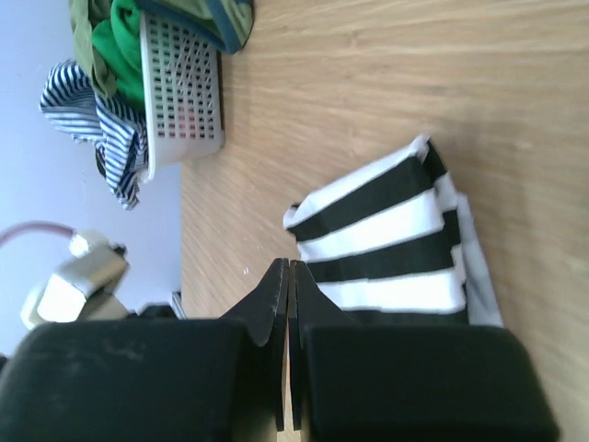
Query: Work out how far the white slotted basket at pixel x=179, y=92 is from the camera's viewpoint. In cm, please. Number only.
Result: 43.7
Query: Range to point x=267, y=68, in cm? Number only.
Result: 36.9
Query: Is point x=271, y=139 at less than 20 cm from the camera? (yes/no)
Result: no
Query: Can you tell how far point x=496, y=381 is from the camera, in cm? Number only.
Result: 3.1
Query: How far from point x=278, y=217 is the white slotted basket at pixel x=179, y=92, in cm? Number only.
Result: 20.3
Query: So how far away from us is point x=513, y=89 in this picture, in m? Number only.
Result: 0.168
